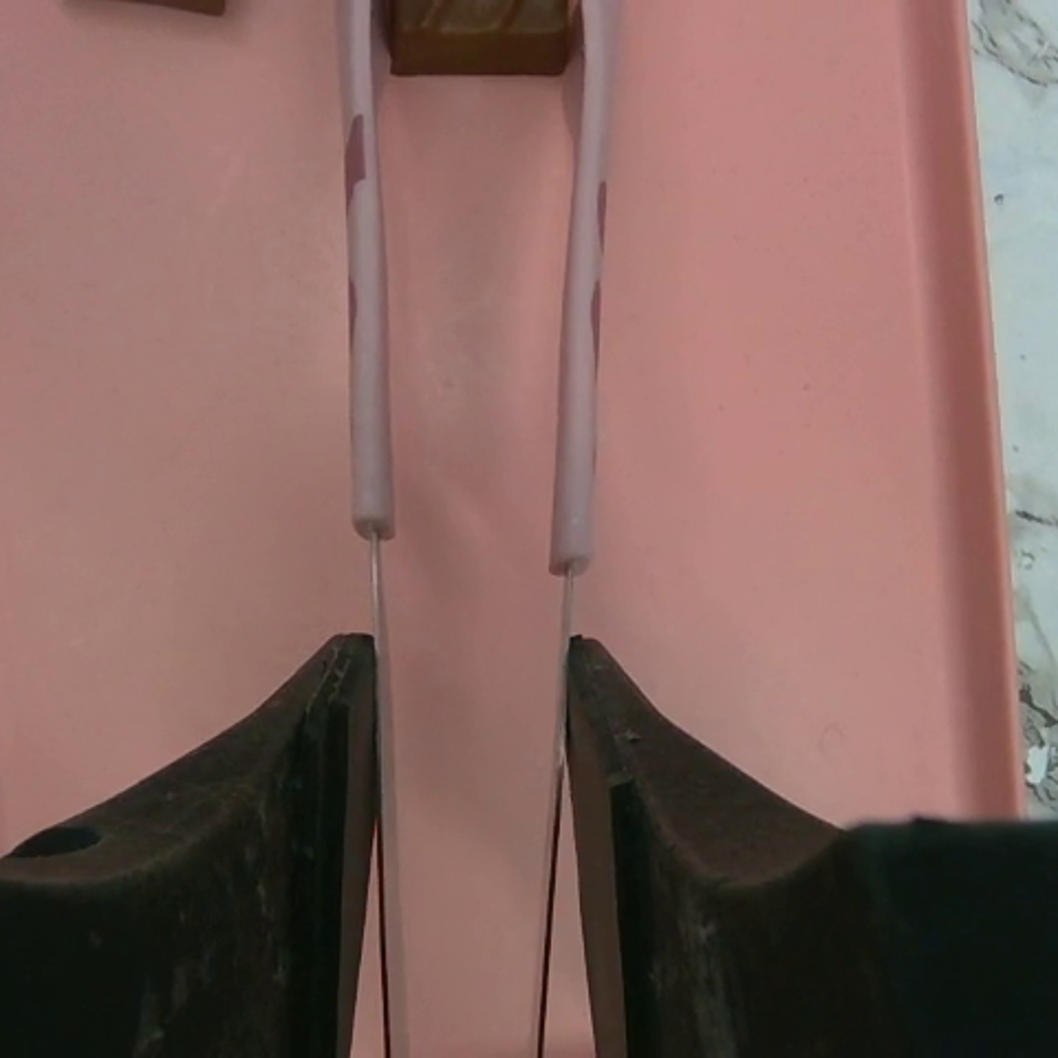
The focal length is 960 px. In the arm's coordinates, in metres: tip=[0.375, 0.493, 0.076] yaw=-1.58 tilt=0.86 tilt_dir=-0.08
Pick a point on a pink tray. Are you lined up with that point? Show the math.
Pink tray: at (89, 144)
Where the gripper would land if it went straight down: (462, 621)
Gap right in the picture ≈ -0.073 m
Gap up in the picture ≈ 0.096 m
Picture right, in the arm's axes = (cos(yaw), sin(yaw)) = (cos(-1.58), sin(-1.58)) = (-0.009, -1.000)
Picture up, in the arm's axes = (-sin(yaw), cos(yaw)) = (1.000, -0.009)
Move = gap right · picture right + gap up · picture up = -0.073 · (-0.009, -1.000) + 0.096 · (1.000, -0.009) = (0.097, 0.072) m
Target = tip + move = (0.375, 0.493) + (0.097, 0.072) = (0.472, 0.565) m
Distance to move = √(0.097² + 0.072²) = 0.121 m
Lined up (within 0.02 m)? 0.121 ≥ 0.02, so no
